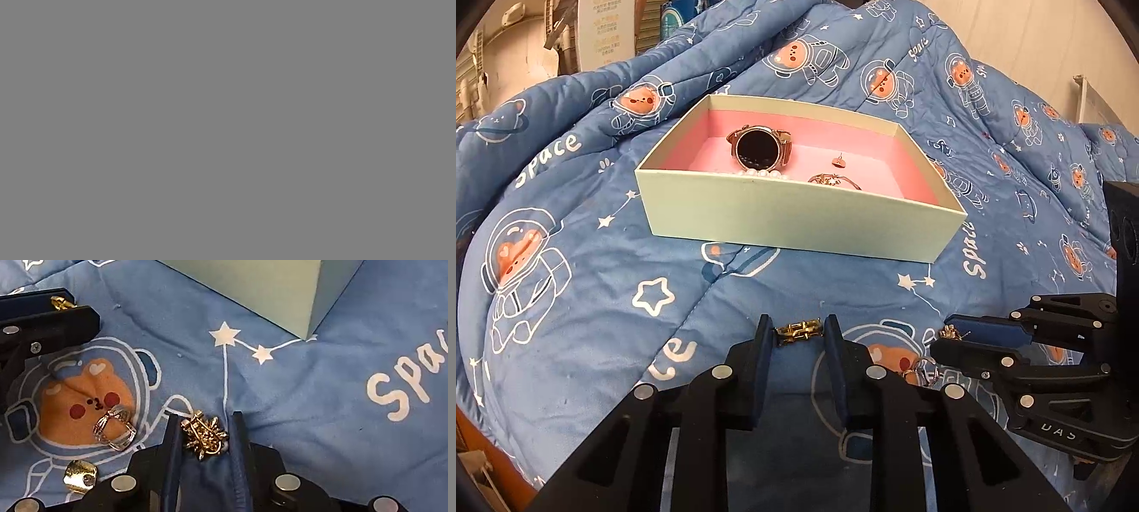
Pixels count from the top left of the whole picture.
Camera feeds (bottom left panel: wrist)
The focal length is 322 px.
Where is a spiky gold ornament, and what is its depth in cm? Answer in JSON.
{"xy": [206, 438], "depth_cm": 11.7}
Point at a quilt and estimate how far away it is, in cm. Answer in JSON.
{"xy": [417, 354], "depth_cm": 12.5}
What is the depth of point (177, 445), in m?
0.099
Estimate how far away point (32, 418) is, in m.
0.128
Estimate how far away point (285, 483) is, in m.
0.075
